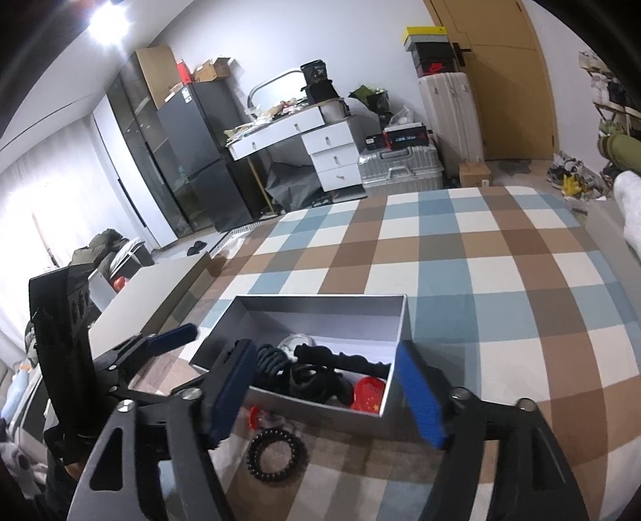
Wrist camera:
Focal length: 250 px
Operator: Can you see whether point x=447, y=336 or point x=128, y=263 is farther from the camera?
Robot: point x=128, y=263
Operator: Guess how far point x=486, y=311 is from the lens. Give it in inches.
Robot: approx. 8.3 inches
Operator: Depth estimate for point x=359, y=297, please. Give it in inches.
Robot: approx. 7.8 inches
